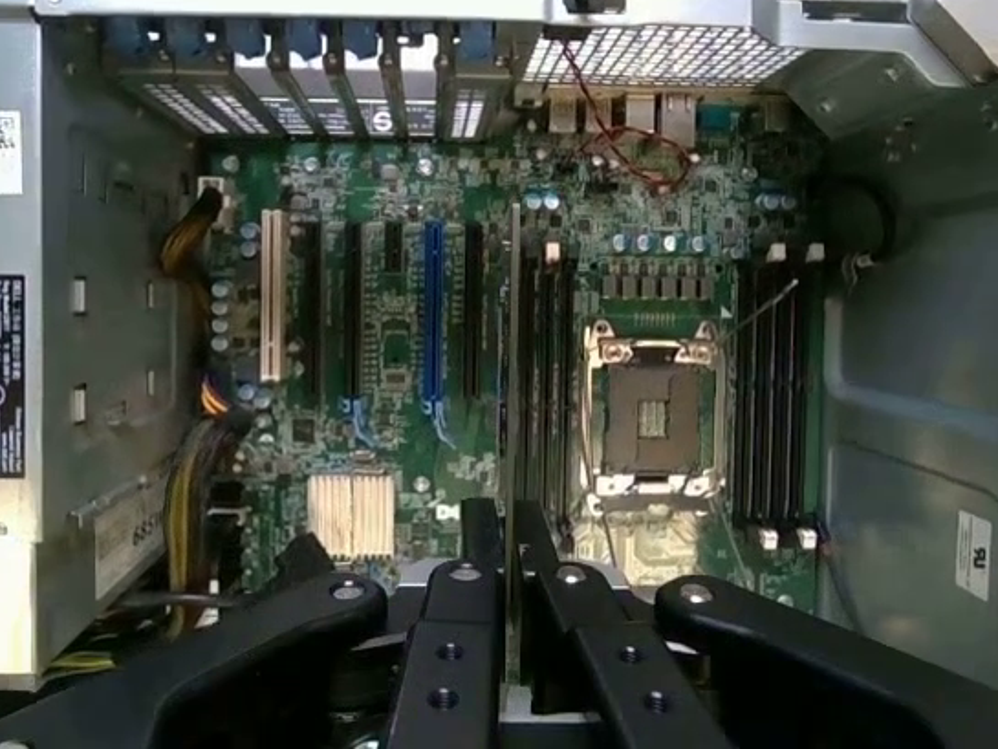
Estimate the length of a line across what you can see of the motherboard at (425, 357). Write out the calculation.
Real span ≈ 32.2 cm
Endpoints: (209, 360), (819, 354)
Span in pixels = √((819 − 209)² + (360 − 354)²) = 610 px
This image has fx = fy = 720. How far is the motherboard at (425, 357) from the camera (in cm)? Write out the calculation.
Distance from the camera = focal length × real span / span in pixels = 720 × 32.2 / 610 = 38.0 cm
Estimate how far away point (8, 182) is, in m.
0.224
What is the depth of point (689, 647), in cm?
10.1
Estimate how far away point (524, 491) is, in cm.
37.7
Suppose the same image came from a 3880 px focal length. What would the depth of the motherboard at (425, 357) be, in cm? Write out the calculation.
Distance from the camera = focal length × real span / span in pixels = 3880 × 32.2 / 610 = 204.8 cm
